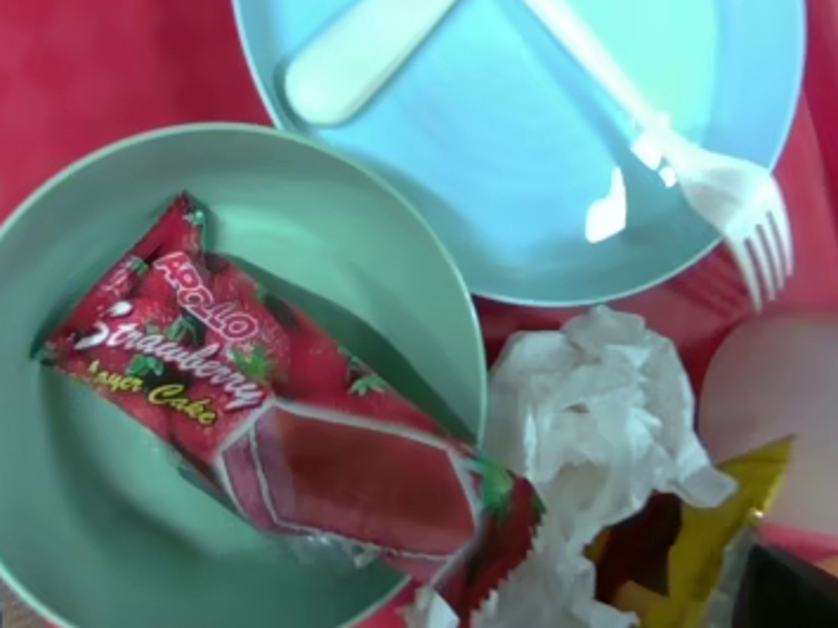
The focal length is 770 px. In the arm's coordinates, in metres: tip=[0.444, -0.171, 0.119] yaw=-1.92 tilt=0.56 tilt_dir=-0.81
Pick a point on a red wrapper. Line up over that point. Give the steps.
Red wrapper: at (331, 461)
Spot straight below the gripper: (277, 481)
Error right in the image ≈ 0.011 m
Error up in the image ≈ 0.005 m
Image right, in the arm's axes = (cos(yaw), sin(yaw)) = (cos(-1.92), sin(-1.92)) = (-0.342, -0.940)
Image up, in the arm's axes = (-sin(yaw), cos(yaw)) = (0.940, -0.342)
Move = error right * image right + error up * image up = 0.011 * (-0.342, -0.940) + 0.005 * (0.940, -0.342) = (0.001, -0.012) m
Target = tip + move = (0.444, -0.171) + (0.001, -0.012) = (0.445, -0.183) m
Length of the move = sqrt(0.001^2 + (-0.012)^2) = 0.012 m
Lined up already (within 0.02 m)? 0.012 < 0.02, so yes
